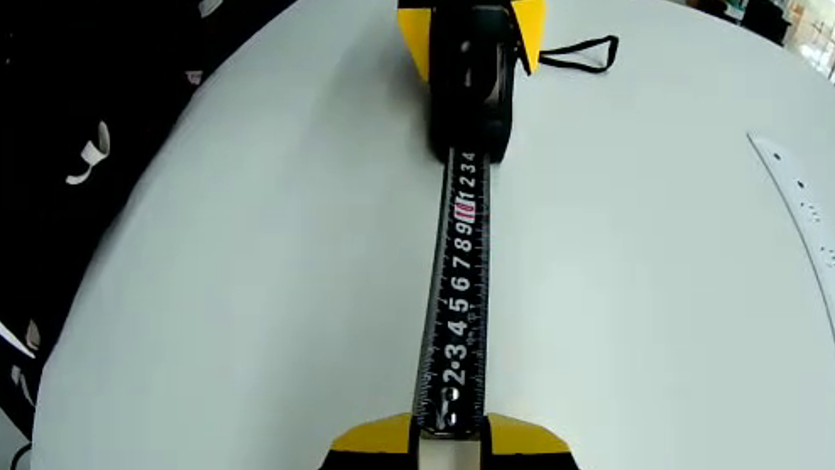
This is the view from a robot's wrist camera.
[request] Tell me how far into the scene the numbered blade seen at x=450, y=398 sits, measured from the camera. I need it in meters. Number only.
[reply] 0.120
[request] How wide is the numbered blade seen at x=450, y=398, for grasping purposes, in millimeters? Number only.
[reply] 24
